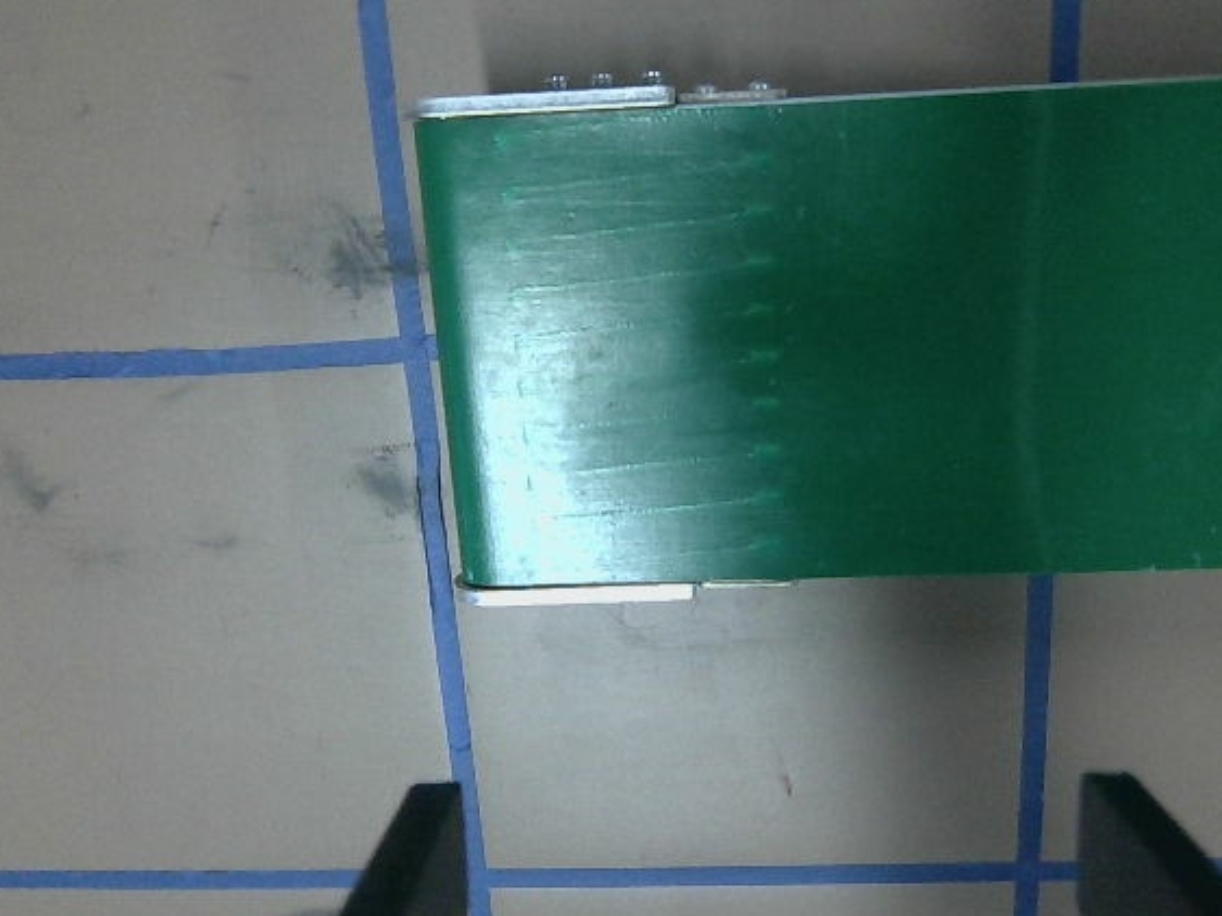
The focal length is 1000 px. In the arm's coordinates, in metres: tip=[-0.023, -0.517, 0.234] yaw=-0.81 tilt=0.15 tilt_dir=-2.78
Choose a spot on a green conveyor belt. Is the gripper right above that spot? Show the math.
Green conveyor belt: at (1014, 328)
Going straight down, the gripper lands at: (754, 487)
Gap right in the picture: about 0.082 m
Gap up in the picture: about 0.051 m
Picture right, in the arm's axes = (cos(yaw), sin(yaw)) = (cos(-0.81), sin(-0.81)) = (0.689, -0.724)
Picture up, in the arm's axes = (-sin(yaw), cos(yaw)) = (0.724, 0.689)
Move = gap right * picture right + gap up * picture up = 0.082 * (0.689, -0.724) + 0.051 * (0.724, 0.689) = (0.093, -0.024) m
Goal = tip + move = (-0.023, -0.517) + (0.093, -0.024) = (0.070, -0.541) m
Length of the move = sqrt(0.093^2 + (-0.024)^2) = 0.096 m
Lined up (within 0.02 m)? 0.096 >= 0.02, so no
